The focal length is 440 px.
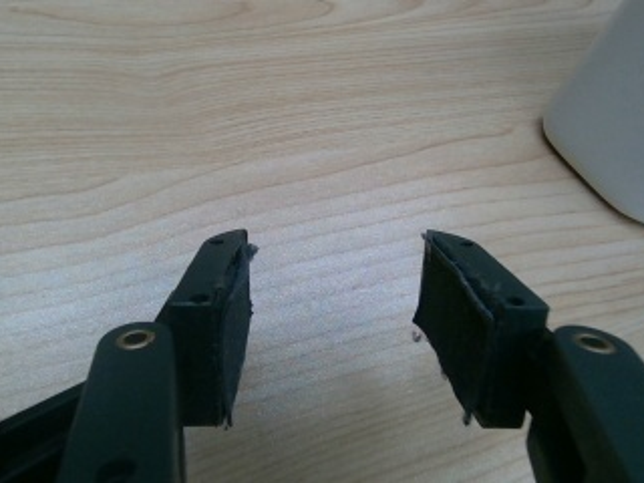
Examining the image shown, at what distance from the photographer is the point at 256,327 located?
4.78 inches

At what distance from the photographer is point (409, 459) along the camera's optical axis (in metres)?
0.112

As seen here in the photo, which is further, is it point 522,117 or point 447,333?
point 522,117

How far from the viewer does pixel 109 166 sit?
139 mm

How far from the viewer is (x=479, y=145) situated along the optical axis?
181 mm

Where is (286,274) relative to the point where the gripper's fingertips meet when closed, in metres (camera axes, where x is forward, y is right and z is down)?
(0.018, -0.013, 0.002)

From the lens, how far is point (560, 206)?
171 mm

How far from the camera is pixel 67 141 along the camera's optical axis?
0.141m

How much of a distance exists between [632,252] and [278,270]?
131 mm

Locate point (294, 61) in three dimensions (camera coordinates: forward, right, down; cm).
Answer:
(18.6, -1.2, -7.7)

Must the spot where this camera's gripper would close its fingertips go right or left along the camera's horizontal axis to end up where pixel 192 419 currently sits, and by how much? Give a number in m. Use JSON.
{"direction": "left", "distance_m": 0.025}

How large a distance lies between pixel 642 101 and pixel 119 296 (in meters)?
0.177

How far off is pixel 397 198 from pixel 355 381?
2.66 inches

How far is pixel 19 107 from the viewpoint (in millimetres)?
144

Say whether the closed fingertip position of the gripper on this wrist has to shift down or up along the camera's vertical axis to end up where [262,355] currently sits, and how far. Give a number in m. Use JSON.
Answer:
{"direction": "down", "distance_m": 0.023}

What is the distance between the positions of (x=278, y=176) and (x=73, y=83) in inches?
3.33

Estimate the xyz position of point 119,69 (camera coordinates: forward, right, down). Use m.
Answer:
(0.163, -0.078, -0.067)

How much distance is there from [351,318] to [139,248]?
0.066m

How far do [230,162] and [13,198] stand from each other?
0.068m

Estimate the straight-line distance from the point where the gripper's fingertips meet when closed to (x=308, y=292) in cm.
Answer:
1.9

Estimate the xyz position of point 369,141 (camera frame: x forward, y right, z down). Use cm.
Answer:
(16.9, 1.8, -3.8)

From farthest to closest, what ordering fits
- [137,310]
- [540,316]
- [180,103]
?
[180,103], [137,310], [540,316]

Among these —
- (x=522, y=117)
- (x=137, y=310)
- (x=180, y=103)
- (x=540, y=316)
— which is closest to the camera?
(x=540, y=316)

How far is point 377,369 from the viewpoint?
0.122m

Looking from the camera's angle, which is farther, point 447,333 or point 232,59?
point 232,59

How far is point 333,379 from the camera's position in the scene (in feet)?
0.389

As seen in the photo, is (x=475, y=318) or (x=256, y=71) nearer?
(x=475, y=318)
